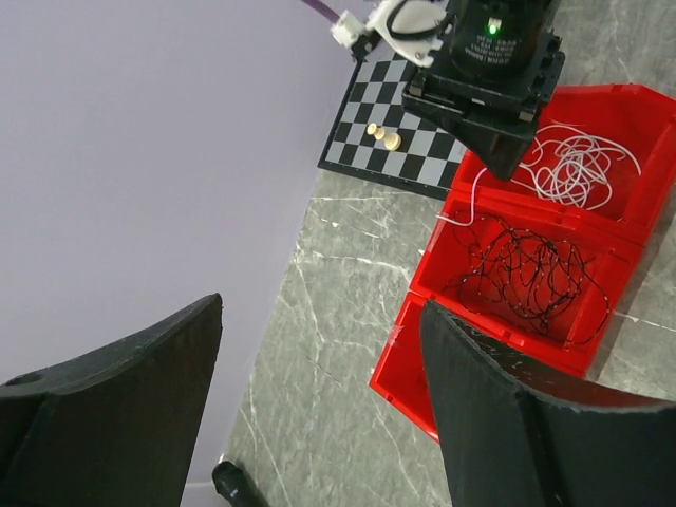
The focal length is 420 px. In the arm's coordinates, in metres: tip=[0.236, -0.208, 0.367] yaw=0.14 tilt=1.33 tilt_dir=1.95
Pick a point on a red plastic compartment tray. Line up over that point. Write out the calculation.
Red plastic compartment tray: at (566, 349)
Where the gripper would land: (598, 369)
Gap right in the picture: about -0.010 m
Gap up in the picture: about 0.016 m
Picture right, in the arm's axes = (cos(yaw), sin(yaw)) = (cos(0.14), sin(0.14)) = (0.990, 0.140)
Picture up, in the arm's axes = (-sin(yaw), cos(yaw)) = (-0.140, 0.990)
Move = gap right * picture right + gap up * picture up = -0.010 * (0.990, 0.140) + 0.016 * (-0.140, 0.990) = (-0.012, 0.014) m
New position = tip + move = (0.236, -0.208) + (-0.012, 0.014) = (0.224, -0.194) m
Length of the move = sqrt((-0.012)^2 + 0.014^2) = 0.018 m
Lined up to begin with (within 0.02 m)? 0.018 < 0.02, so yes
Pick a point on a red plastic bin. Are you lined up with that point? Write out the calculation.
Red plastic bin: at (630, 115)
Where the gripper would land: (598, 369)
Gap right in the picture: about 0.079 m
Gap up in the picture: about 0.213 m
Picture right, in the arm's axes = (cos(yaw), sin(yaw)) = (cos(0.14), sin(0.14)) = (0.990, 0.140)
Picture up, in the arm's axes = (-sin(yaw), cos(yaw)) = (-0.140, 0.990)
Move = gap right * picture right + gap up * picture up = 0.079 * (0.990, 0.140) + 0.213 * (-0.140, 0.990) = (0.048, 0.222) m
New position = tip + move = (0.236, -0.208) + (0.048, 0.222) = (0.284, 0.014) m
Length of the move = sqrt(0.048^2 + 0.222^2) = 0.227 m
Lined up (within 0.02 m)? 0.227 >= 0.02, so no
